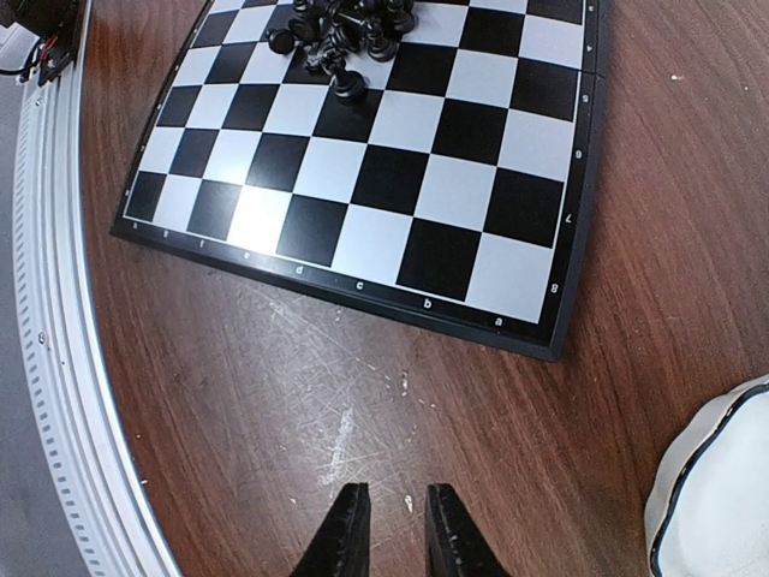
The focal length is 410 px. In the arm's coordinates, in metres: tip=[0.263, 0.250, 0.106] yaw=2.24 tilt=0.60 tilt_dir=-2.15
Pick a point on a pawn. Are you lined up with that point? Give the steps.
Pawn: pixel (349, 83)
Where the gripper would land if lowered vertically: (439, 430)
Error right in the image ≈ -0.035 m
Error up in the image ≈ 0.168 m
Image right, in the arm's axes = (cos(yaw), sin(yaw)) = (cos(2.24), sin(2.24)) = (-0.620, 0.784)
Image up, in the arm's axes = (-sin(yaw), cos(yaw)) = (-0.784, -0.620)
Move = error right × image right + error up × image up = -0.035 × (-0.620, 0.784) + 0.168 × (-0.784, -0.620) = (-0.110, -0.132) m
New position = tip + move = (0.263, 0.250) + (-0.110, -0.132) = (0.153, 0.118) m
Distance to move = √((-0.110)² + (-0.132)²) = 0.172 m
Lined up (within 0.02 m)? 0.172 ≥ 0.02, so no
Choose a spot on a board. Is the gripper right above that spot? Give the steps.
Board: pixel (428, 204)
Where the gripper would land if lowered vertically: (439, 430)
Error right in the image ≈ 0.000 m
Error up in the image ≈ 0.103 m
Image right, in the arm's axes = (cos(yaw), sin(yaw)) = (cos(2.24), sin(2.24)) = (-0.620, 0.784)
Image up, in the arm's axes = (-sin(yaw), cos(yaw)) = (-0.784, -0.620)
Move = error right × image right + error up × image up = 0.000 × (-0.620, 0.784) + 0.103 × (-0.784, -0.620) = (-0.081, -0.064) m
New position = tip + move = (0.263, 0.250) + (-0.081, -0.064) = (0.182, 0.186) m
Distance to move = √((-0.081)² + (-0.064)²) = 0.103 m
Lined up (within 0.02 m)? 0.103 ≥ 0.02, so no
